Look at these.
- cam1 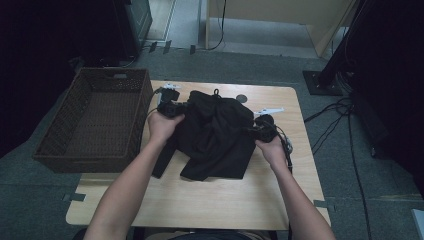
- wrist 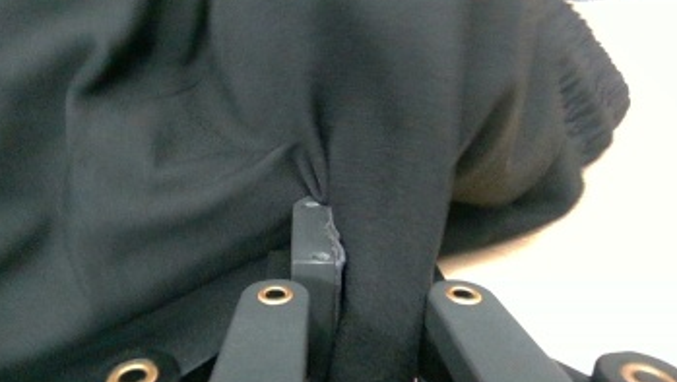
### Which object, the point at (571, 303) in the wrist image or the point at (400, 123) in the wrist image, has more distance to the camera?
the point at (571, 303) in the wrist image

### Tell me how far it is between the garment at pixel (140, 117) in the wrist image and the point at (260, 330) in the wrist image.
0.11 metres

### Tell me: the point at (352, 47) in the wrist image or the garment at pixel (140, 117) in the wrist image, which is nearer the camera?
the point at (352, 47) in the wrist image

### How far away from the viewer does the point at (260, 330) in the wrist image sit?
0.06 metres

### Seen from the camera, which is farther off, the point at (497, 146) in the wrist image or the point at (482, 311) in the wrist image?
the point at (497, 146) in the wrist image

